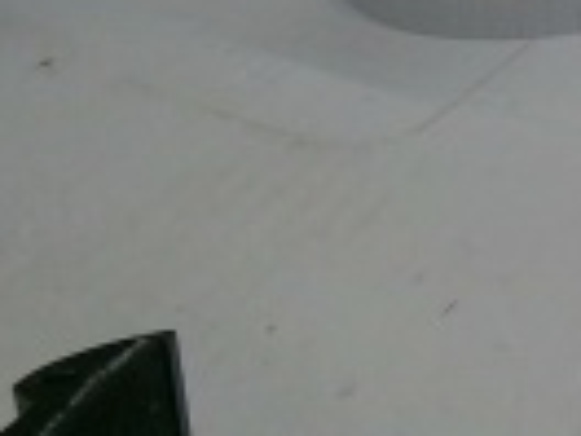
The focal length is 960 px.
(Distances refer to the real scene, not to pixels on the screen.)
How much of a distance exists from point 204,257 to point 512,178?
0.282ft

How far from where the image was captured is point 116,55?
0.39 meters

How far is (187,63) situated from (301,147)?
83 millimetres

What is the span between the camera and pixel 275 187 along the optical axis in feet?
0.95

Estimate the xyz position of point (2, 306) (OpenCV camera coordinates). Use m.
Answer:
(-0.074, 0.024, 0.281)

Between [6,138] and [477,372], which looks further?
[6,138]

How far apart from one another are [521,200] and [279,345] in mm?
74

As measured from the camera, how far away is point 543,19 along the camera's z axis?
31.5cm

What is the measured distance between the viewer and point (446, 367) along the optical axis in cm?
21.2

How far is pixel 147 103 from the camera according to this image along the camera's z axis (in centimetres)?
35.2

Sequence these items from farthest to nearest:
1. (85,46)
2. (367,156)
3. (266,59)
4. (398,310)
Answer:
(85,46) → (266,59) → (367,156) → (398,310)

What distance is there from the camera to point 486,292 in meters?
0.23

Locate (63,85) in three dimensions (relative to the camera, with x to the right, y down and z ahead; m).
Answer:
(-0.077, -0.046, 0.382)

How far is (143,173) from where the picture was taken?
316 millimetres

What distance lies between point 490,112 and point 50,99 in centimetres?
16.5

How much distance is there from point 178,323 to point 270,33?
152 millimetres

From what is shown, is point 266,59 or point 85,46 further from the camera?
point 85,46

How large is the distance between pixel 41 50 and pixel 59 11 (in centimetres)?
3.5

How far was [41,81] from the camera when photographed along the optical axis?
389mm

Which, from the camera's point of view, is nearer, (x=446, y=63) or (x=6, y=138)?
(x=446, y=63)

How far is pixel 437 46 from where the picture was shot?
1.086 ft

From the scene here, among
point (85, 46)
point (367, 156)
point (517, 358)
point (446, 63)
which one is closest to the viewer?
point (517, 358)

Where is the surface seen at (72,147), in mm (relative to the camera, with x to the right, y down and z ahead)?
(-67, -22, 342)
